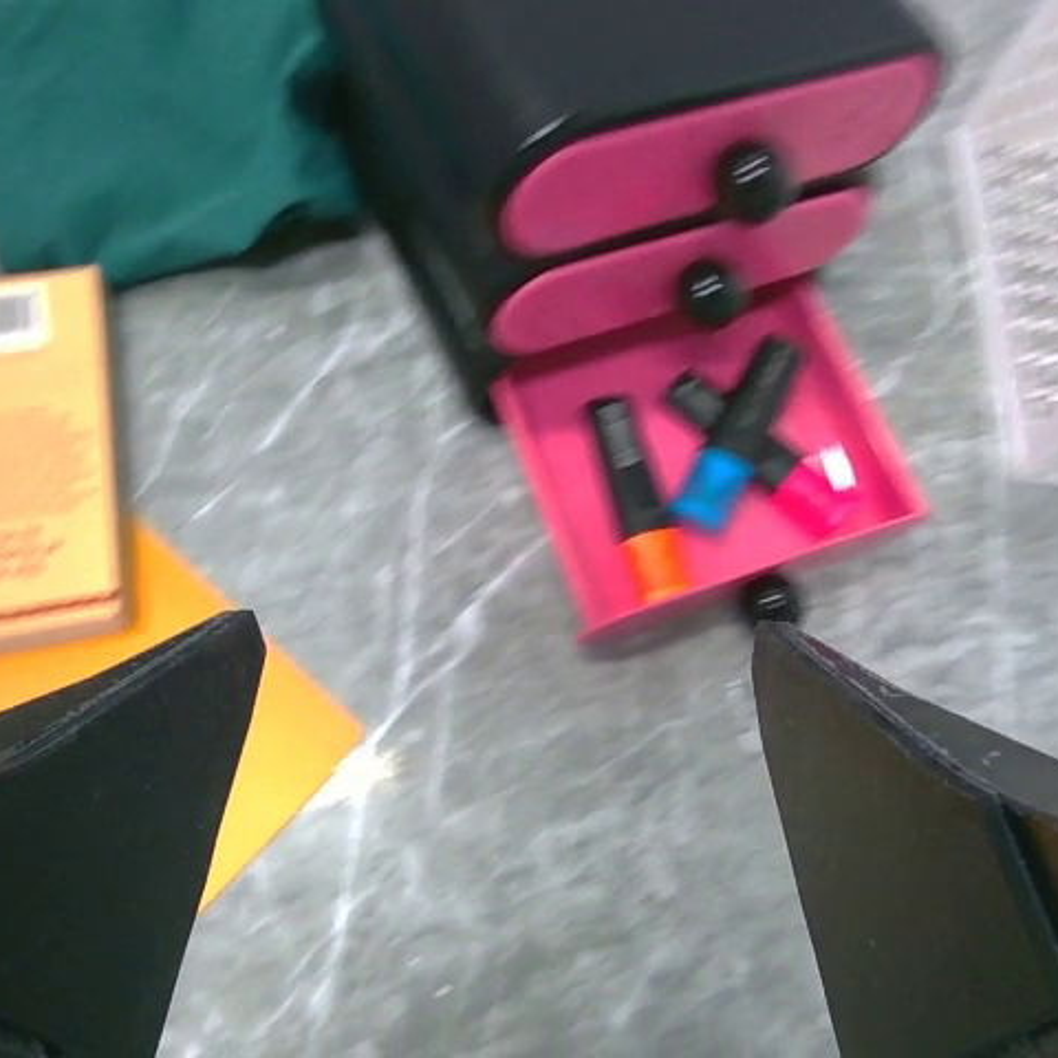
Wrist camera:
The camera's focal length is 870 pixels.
Panning which way, right or left, would carry the drawer knob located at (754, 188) out of view before it ever reaches the centre?
Answer:
left
Which way, right or left, should you tell someone standing behind the camera and facing the same way to turn so the green cloth located at (133, 137) is straight ahead?
Answer:
left
If a spotlight crossed the photo starting at the left edge, would it light the drawer knob after or before lighting the centre?
Answer:
after
